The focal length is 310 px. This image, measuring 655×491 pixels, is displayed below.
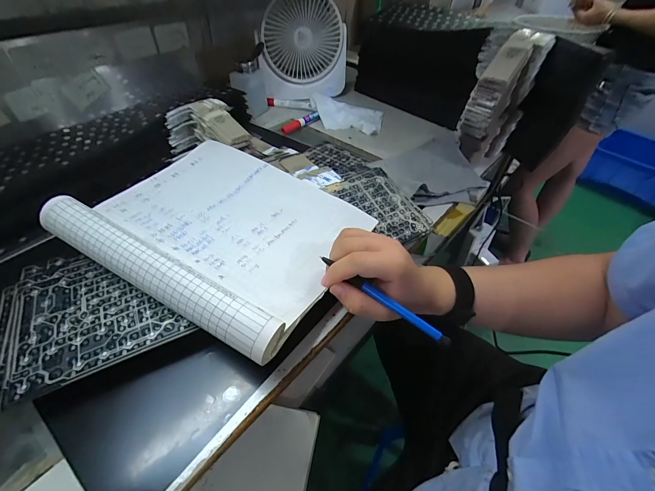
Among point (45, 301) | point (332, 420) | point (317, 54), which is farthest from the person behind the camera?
point (332, 420)

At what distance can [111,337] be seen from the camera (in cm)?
27.5

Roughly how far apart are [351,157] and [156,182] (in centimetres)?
31.4

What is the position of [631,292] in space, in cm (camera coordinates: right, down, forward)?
(29.5, 4.6, 29.9)

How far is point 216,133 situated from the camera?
18.69 inches

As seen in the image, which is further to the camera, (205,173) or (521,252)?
(521,252)

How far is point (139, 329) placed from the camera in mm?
280

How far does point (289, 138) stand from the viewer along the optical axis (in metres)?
0.600

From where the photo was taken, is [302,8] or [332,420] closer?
[302,8]

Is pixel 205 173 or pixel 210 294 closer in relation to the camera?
pixel 210 294

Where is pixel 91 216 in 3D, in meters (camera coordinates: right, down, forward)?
(-0.241, -0.030, 0.315)

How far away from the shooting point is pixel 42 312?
29.1 cm

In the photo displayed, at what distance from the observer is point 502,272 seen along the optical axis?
36.1 cm

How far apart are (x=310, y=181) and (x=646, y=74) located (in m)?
1.179

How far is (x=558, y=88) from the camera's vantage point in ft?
1.662

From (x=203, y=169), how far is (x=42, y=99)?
0.876 feet

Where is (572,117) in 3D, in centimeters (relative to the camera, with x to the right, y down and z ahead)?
(44.2, -23.1, 55.7)

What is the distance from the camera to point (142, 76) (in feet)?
1.762

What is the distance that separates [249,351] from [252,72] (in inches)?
22.74

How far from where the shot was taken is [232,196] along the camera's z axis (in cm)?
40.1

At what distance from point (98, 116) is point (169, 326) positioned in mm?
447

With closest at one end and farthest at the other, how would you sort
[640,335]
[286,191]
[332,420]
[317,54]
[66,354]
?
1. [640,335]
2. [66,354]
3. [286,191]
4. [317,54]
5. [332,420]

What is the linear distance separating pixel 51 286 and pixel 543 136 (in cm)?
77.7
